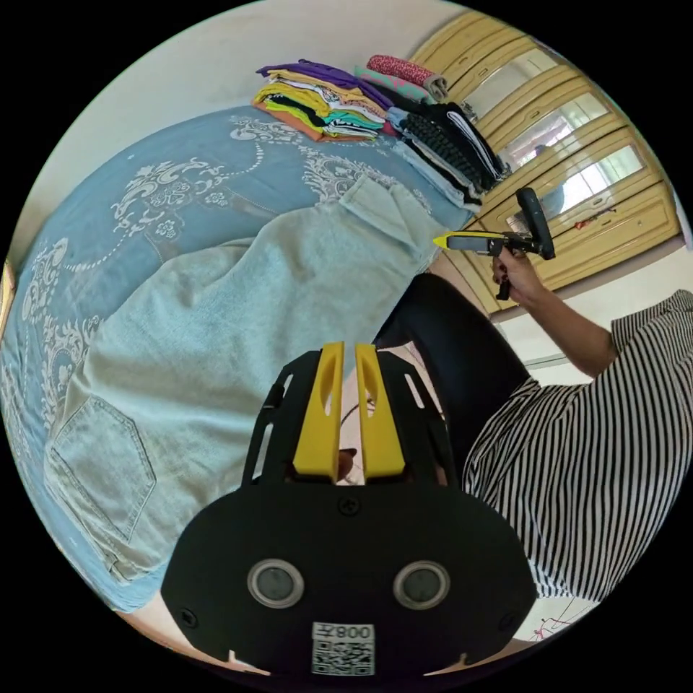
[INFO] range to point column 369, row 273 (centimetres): 40.8
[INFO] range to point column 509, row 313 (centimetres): 151.6
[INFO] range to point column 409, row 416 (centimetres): 7.8
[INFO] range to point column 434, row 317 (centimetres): 44.4
